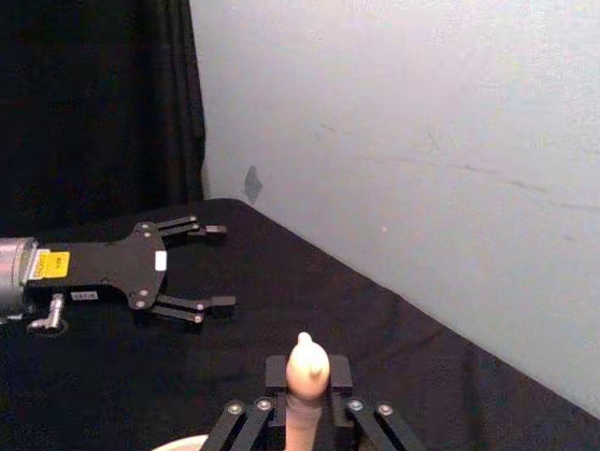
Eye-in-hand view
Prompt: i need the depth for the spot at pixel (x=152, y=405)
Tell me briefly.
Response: Roughly 360 mm from the viewpoint.

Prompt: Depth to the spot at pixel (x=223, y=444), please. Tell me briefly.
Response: Around 115 mm.

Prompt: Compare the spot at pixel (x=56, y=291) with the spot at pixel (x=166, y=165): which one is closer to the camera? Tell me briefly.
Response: The spot at pixel (x=56, y=291).

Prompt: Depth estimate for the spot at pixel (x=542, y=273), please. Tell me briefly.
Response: 381 mm, roughly.

